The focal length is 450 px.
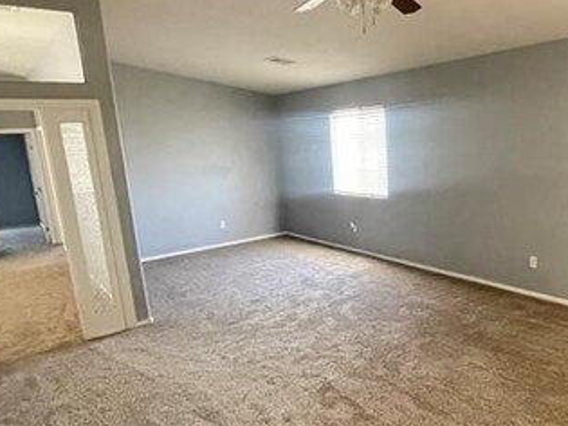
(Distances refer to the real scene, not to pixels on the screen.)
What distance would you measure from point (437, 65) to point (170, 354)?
153 inches

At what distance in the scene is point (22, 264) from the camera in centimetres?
753

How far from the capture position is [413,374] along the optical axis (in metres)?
2.90

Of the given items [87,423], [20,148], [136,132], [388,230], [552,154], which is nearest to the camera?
[87,423]

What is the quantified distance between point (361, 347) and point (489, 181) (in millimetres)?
2274

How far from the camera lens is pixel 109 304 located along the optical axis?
14.3ft

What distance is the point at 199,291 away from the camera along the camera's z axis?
539 centimetres

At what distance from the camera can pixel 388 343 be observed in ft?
11.2

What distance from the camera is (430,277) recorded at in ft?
16.4

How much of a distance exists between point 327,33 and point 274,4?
73 centimetres

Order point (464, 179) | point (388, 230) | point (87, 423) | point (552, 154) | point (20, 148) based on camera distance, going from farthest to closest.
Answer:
point (20, 148) > point (388, 230) > point (464, 179) > point (552, 154) > point (87, 423)

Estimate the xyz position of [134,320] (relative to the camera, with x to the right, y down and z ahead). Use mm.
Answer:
(-1291, 998, 4464)

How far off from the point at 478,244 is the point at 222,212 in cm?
442

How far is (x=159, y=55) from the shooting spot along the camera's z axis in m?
6.02

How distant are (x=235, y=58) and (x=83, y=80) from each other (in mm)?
1893

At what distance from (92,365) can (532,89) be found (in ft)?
14.3

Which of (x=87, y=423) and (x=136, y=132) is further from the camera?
(x=136, y=132)

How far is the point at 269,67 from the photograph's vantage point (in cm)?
587

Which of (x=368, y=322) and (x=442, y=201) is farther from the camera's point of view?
(x=442, y=201)

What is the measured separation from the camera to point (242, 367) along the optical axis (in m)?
3.36

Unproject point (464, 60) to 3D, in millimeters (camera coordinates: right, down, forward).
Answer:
(1903, -1587, 4475)

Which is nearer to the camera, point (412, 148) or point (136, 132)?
point (412, 148)

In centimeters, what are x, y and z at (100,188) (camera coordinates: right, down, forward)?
(-148, -19, 426)
